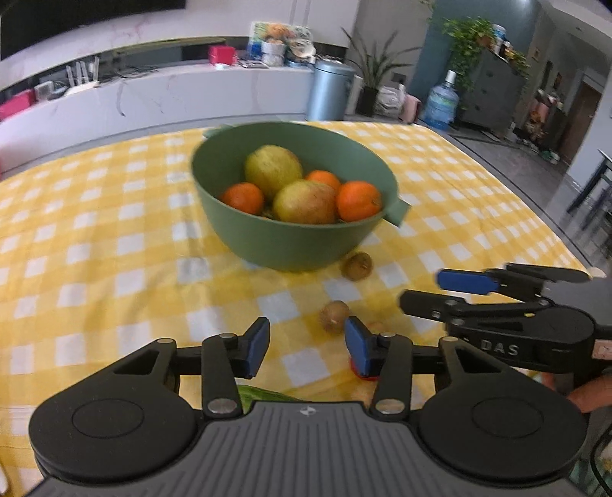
Looking through the camera, the spot at 543,297 is about 133 millimetres away.
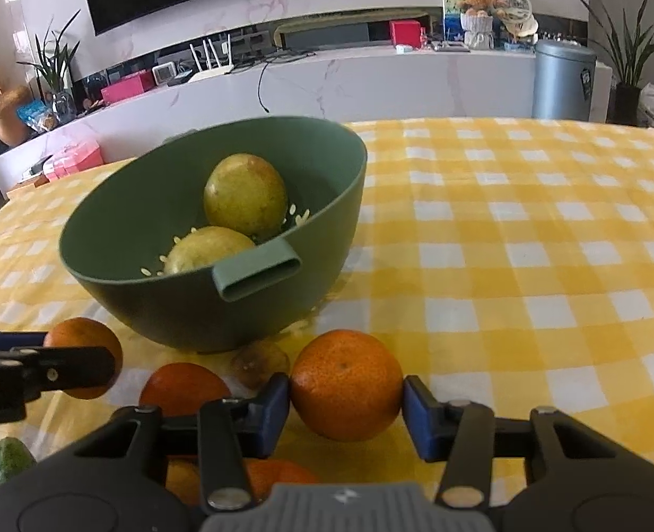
Looking through the camera, the spot at 441,37 is about 1542 millimetres away.
